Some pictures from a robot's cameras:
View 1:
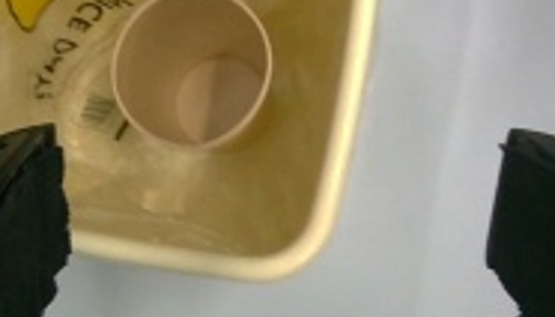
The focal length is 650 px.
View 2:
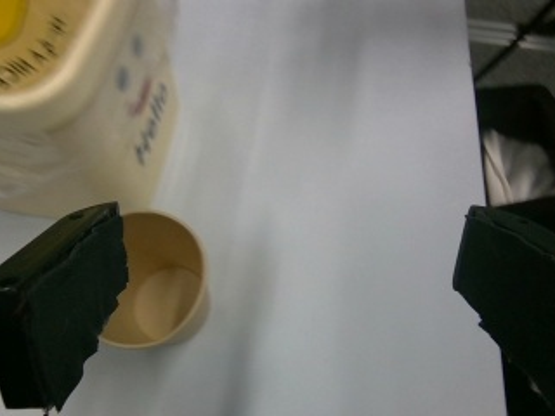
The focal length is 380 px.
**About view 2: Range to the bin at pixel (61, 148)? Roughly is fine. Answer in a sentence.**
The camera is 18 cm from the bin at pixel (61, 148).

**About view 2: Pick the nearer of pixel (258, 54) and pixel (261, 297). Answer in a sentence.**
Pixel (261, 297) sits closer.

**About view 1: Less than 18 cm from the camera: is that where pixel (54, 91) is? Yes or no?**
no

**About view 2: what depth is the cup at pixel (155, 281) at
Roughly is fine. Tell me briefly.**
Roughly 27 cm.

